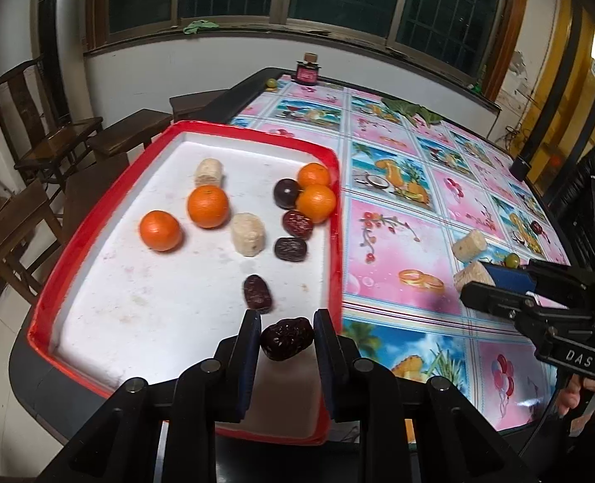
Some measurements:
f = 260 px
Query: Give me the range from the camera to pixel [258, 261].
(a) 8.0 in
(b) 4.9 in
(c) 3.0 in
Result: a
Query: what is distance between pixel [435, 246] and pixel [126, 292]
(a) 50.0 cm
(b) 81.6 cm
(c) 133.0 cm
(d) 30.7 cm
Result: d
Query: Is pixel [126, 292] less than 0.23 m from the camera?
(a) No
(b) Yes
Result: b
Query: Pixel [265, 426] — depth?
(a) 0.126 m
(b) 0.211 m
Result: a
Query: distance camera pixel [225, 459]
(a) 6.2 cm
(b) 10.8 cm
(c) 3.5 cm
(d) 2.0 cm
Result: b
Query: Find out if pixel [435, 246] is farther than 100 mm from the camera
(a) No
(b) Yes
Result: b
